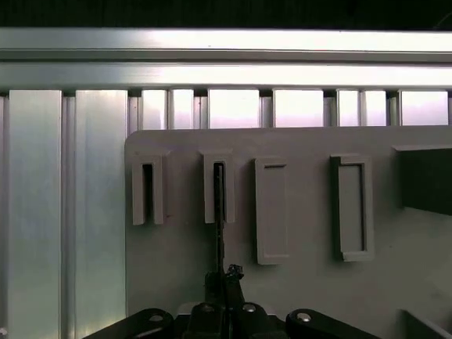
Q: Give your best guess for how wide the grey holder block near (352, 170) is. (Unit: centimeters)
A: 2.0 cm.
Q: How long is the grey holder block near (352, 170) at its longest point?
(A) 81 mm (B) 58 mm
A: B
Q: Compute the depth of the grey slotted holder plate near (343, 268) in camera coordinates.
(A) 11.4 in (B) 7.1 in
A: B
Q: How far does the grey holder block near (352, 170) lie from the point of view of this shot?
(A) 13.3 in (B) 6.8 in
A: B
